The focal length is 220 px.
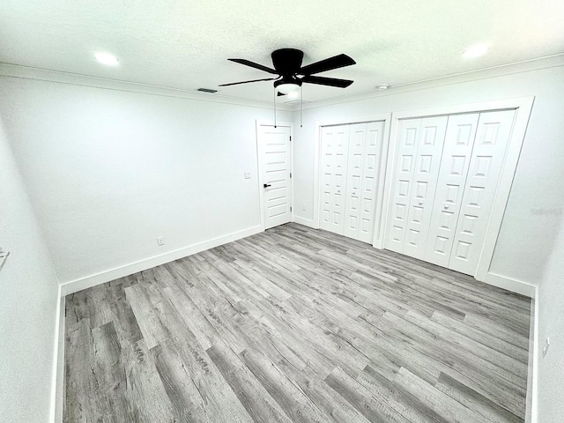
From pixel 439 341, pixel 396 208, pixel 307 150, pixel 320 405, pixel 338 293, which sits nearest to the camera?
pixel 320 405

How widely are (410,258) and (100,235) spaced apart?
14.1 ft

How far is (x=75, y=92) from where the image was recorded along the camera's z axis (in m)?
2.40

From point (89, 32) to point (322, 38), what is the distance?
5.31ft

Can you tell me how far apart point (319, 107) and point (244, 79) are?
189 centimetres

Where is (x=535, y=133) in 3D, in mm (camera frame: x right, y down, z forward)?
(2597, -800, 2289)

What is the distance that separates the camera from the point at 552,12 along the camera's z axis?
135cm

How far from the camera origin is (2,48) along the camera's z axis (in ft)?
5.59

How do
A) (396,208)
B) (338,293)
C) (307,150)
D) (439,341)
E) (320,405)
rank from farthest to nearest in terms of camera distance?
(307,150), (396,208), (338,293), (439,341), (320,405)

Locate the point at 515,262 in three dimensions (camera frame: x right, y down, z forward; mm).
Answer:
(2693, 583, 2570)

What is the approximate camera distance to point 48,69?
2.18 meters

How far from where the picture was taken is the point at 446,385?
1608 mm

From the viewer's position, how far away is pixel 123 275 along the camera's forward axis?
9.96 feet

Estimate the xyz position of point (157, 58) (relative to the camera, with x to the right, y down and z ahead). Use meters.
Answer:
(-1.11, -1.36, 1.99)

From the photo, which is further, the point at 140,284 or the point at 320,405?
the point at 140,284

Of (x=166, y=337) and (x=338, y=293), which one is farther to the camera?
(x=338, y=293)

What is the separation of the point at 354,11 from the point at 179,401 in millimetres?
2755

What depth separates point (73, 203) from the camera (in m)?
2.56

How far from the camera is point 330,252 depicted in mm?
3656

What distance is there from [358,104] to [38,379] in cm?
441

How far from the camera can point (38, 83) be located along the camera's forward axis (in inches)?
86.8

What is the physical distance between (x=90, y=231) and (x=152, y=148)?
1.27 m

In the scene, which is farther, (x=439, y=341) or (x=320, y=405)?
(x=439, y=341)
